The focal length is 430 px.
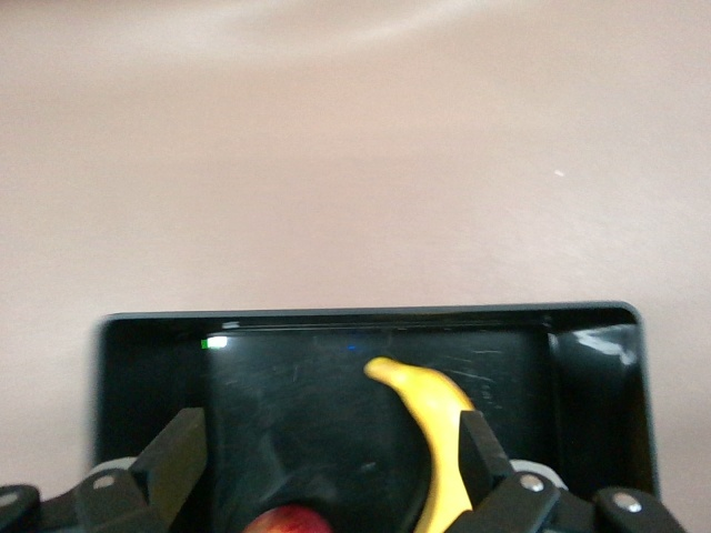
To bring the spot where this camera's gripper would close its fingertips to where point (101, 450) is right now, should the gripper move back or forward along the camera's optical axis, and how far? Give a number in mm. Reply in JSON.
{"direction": "forward", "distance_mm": 81}

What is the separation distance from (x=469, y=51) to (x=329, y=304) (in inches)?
9.96

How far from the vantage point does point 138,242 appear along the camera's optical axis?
0.358 meters

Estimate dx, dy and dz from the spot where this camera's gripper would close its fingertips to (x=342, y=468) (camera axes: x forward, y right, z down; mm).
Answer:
(169, -2, 91)

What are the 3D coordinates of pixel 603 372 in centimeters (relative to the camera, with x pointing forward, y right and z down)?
(28.6, 16.4, 6.8)

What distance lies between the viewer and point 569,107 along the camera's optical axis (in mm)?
369

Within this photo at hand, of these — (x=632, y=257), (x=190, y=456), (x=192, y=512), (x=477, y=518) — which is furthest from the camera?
(x=632, y=257)

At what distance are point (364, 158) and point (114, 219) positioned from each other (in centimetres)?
21.7

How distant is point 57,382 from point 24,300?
0.243 feet

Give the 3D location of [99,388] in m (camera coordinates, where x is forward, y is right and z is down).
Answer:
(0.246, -0.150, 0.067)

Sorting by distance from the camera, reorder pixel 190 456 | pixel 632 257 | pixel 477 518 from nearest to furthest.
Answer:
pixel 477 518, pixel 190 456, pixel 632 257

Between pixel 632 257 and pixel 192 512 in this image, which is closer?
pixel 192 512

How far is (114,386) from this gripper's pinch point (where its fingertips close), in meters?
0.166

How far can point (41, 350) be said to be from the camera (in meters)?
0.349

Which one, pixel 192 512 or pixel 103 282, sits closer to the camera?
pixel 192 512

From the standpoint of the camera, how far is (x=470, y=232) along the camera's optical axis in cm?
35.6

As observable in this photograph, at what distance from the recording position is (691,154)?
36.3 cm

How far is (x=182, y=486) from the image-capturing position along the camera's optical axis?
13.2 cm

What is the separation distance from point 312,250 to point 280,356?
90 mm

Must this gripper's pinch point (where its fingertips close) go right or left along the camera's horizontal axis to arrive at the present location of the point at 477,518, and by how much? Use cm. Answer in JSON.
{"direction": "right", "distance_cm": 3.4}

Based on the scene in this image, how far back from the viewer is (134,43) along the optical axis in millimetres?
381

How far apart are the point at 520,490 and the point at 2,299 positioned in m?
0.420

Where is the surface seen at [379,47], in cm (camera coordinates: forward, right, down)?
(37.8, 1.8, -19.8)

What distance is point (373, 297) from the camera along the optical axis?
35.0 centimetres

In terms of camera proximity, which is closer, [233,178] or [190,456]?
[190,456]

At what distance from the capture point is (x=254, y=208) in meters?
0.360

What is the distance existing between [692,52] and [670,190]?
128mm
